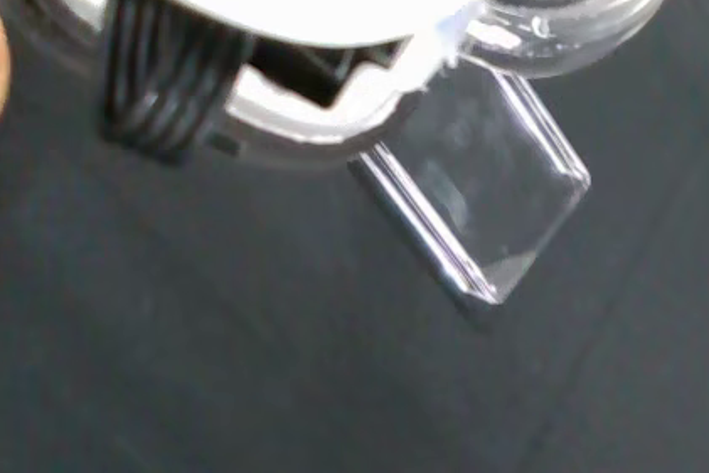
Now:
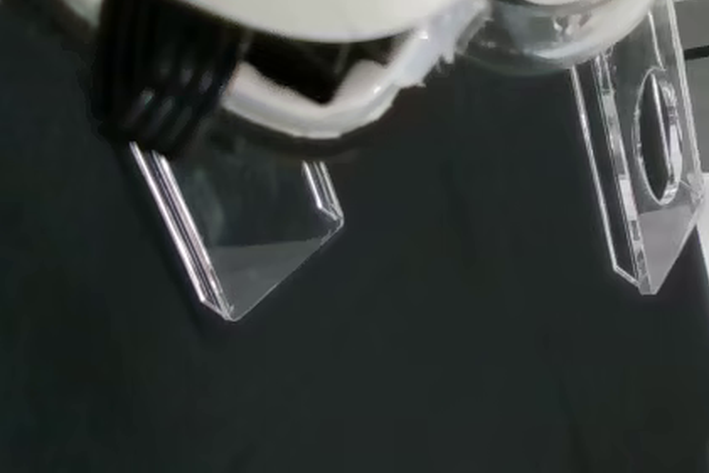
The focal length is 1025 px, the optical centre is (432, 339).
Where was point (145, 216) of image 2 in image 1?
[389, 219]
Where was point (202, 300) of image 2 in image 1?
[464, 290]
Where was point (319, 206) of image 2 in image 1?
[560, 169]
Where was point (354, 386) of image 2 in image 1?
[642, 343]
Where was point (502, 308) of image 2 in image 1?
out of view
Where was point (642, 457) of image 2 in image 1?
out of view
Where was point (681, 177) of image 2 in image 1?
out of view
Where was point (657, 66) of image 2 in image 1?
out of view
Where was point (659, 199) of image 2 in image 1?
out of view
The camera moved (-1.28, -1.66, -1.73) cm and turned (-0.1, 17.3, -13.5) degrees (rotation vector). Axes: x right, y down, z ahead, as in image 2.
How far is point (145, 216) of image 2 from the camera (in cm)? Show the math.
Same point in image 1: (389, 219)
Lens distortion: small
Without the rotation = (389, 219) rotated by (0.1, -17.3, 13.5) degrees = (100, 165)
Disparity in y = 165 - 216 = -51 px
Pixels from centre = 165 - 339 = -174 px
Depth = (focal length × move down - pixels from centre × move ahead) / disparity = (1025 × (-1.66) - (-174) × (-1.73)) / (-51) = (-1701.5 - 301.02) / (-51) = -2002.52 / (-51) = 39.3 cm
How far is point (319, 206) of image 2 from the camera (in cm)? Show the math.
Same point in image 1: (560, 169)
Lens distortion: small
Without the rotation = (560, 169) rotated by (0.1, -17.3, 13.5) degrees = (288, 165)
Disparity in y = 165 - 206 = -41 px
Pixels from centre = 165 - 339 = -174 px
Depth = (focal length × move down - pixels from centre × move ahead) / disparity = (1025 × (-1.66) - (-174) × (-1.73)) / (-41) = (-1701.5 - 301.02) / (-41) = -2002.52 / (-41) = 48.8 cm
